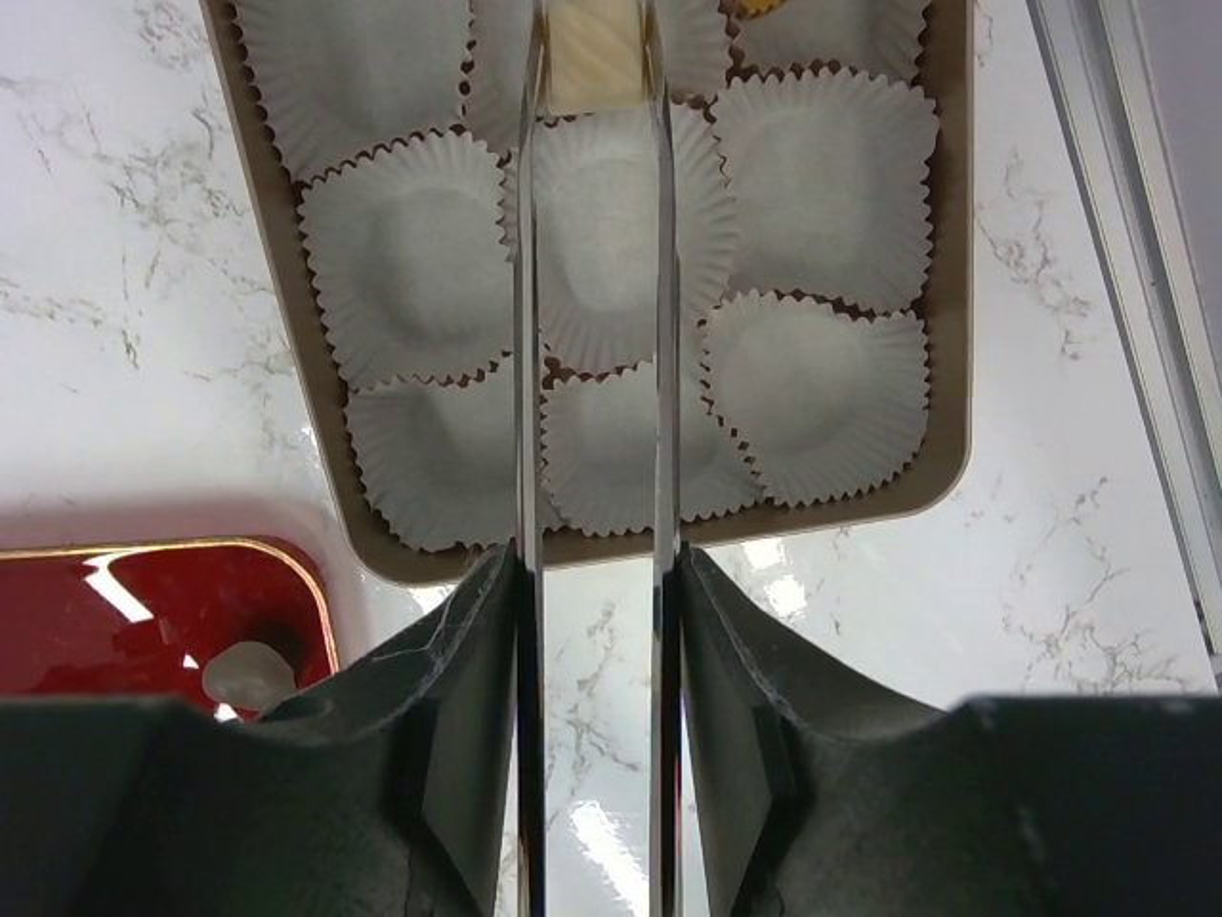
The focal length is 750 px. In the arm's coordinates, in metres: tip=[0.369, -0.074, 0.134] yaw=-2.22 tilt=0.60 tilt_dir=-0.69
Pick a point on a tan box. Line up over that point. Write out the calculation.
Tan box: pixel (944, 306)
Where the gripper would land: (592, 433)
Error right in the image ≈ 0.102 m
Error up in the image ≈ 0.044 m
Image right, in the arm's axes = (cos(yaw), sin(yaw)) = (cos(-2.22), sin(-2.22)) = (-0.605, -0.797)
Image up, in the arm's axes = (-sin(yaw), cos(yaw)) = (0.797, -0.605)
Move = error right × image right + error up × image up = 0.102 × (-0.605, -0.797) + 0.044 × (0.797, -0.605) = (-0.027, -0.108) m
Target = tip + move = (0.369, -0.074) + (-0.027, -0.108) = (0.342, -0.182) m
Length of the move = √((-0.027)² + (-0.108)²) = 0.111 m
Lined up to begin with (within 0.02 m)? 0.111 ≥ 0.02, so no
